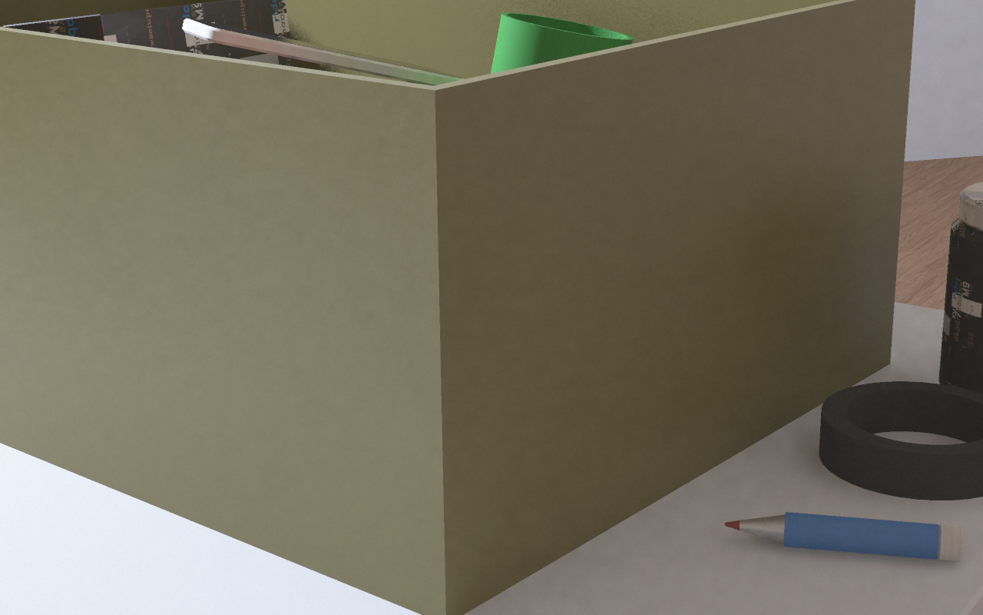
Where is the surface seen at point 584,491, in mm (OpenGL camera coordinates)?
(41, -82, -717)

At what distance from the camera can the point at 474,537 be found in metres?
0.659

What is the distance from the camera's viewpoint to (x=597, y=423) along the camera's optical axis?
0.715 metres

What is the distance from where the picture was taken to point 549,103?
0.643m

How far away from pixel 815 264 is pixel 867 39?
0.400 ft

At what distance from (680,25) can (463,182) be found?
40.6cm

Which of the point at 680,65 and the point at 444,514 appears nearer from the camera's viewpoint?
the point at 444,514

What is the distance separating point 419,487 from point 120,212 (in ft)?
0.655

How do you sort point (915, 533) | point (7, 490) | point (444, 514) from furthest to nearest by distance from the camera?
point (7, 490), point (915, 533), point (444, 514)

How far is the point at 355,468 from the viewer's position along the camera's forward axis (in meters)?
0.668

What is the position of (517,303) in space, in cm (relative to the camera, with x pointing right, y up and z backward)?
(1.1, 0.2, -65.2)

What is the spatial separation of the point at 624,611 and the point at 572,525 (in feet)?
0.200

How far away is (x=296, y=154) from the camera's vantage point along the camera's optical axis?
0.644 m

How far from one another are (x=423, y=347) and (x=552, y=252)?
76 mm

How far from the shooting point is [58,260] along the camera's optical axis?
770 millimetres

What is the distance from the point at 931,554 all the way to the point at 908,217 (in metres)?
3.356

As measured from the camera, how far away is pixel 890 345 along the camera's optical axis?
94.3cm

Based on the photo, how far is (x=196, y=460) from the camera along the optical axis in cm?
73.8

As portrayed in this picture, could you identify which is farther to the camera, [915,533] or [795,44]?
[795,44]

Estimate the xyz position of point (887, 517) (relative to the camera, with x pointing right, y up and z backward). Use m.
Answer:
(0.185, -0.098, -0.747)

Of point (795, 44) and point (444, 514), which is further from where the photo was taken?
point (795, 44)

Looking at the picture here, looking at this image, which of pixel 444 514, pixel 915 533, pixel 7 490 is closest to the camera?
pixel 444 514

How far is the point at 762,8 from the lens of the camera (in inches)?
36.91
